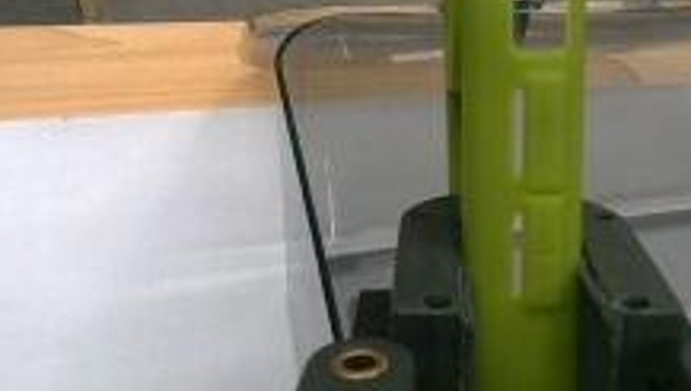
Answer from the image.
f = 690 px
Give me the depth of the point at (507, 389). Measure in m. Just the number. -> 0.088
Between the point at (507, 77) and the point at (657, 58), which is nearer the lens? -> point at (507, 77)
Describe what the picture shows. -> A close-up shows an upright lime-green slotted piece between black mechanical parts, with a clear plastic object with a dark edge behind it, over a pale surface bordered by wood.
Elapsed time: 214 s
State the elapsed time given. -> 214 s
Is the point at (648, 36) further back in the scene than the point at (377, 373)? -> yes
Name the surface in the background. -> a pale white-grey surface with a wooden edge
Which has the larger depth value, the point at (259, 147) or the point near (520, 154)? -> point at (259, 147)
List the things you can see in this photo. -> green slotted piece, black gripper parts, clear plastic object with dark edge, wooden strip
